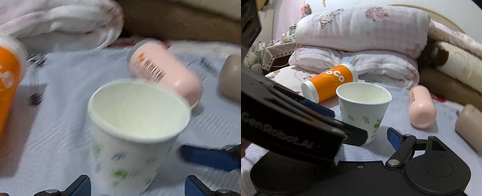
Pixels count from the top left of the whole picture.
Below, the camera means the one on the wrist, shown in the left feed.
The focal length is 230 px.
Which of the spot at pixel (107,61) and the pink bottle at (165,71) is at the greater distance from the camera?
the spot at pixel (107,61)
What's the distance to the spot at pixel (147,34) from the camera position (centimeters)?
about 56.2 centimeters
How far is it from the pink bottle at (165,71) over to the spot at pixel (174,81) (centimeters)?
about 1.9 centimeters
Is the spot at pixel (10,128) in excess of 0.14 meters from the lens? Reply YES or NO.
YES
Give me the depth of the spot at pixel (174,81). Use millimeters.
about 269 millimeters
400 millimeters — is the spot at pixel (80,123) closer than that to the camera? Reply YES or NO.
YES
